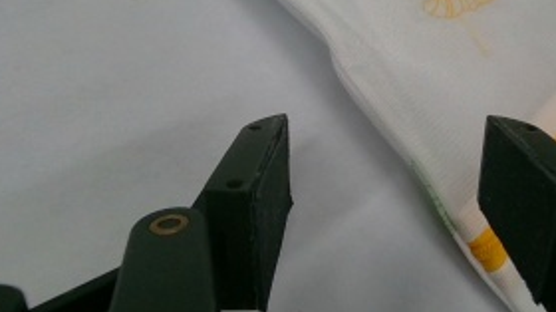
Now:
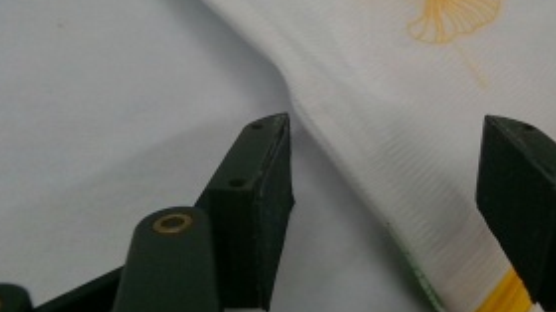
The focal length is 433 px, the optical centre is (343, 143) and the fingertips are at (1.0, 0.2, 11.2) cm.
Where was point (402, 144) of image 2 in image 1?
[422, 99]
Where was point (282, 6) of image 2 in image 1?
out of view
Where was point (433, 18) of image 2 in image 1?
out of view
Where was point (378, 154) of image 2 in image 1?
[403, 106]
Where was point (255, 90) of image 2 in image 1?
[297, 55]
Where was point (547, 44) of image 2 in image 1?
[537, 24]
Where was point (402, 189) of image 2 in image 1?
[422, 135]
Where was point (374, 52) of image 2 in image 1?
[394, 27]
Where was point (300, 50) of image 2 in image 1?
[334, 23]
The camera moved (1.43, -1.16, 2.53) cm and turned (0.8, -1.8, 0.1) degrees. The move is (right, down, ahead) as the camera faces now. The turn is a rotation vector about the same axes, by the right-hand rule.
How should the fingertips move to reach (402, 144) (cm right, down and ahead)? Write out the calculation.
Same point in image 1: (422, 99)
Lens distortion: small
Without the rotation = (422, 99) rotated by (-0.8, 1.8, -0.1) degrees = (436, 105)
Disparity in y = 105 - 144 = -39 px
Pixels from centre = 105 - 143 = -38 px
Depth = (focal length * move down - pixels from centre * move ahead) / disparity = (433 * (-1.16) - (-38) * 2.53) / (-39) = (-502.28 - (-96.14)) / (-39) = -406.14 / (-39) = 10.4 cm
Right of the camera = (x - centre x) * depth / focal length = (402 - 343) * 10.4 / 433 = 1.4 cm
Down from the camera = (y - centre y) * depth / focal length = (144 - 143) * 10.4 / 433 = 0.0 cm
From the fingertips = (right, down, depth) - fingertips = (1.4, 0.0, 10.4) - (1.0, 0.2, 11.2) = (0.4, -0.2, -0.8) cm
Is that point where the fingertips would close? yes
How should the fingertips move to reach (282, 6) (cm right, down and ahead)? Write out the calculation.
Same point in image 1: out of view, so can't triangulate
Estimated depth ~ 12.9 cm
Right of the camera = (x - centre x) * depth / focal length = (282 - 343) * 12.9 / 433 = -1.8 cm
Down from the camera = (y - centre y) * depth / focal length = (6 - 143) * 12.9 / 433 = -4.1 cm
From the fingertips = (right, down, depth) - fingertips = (-1.8, -4.1, 12.9) - (1.0, 0.2, 11.2) = (-2.8, -4.3, 1.7) cm
Is that point where the fingertips would close? no
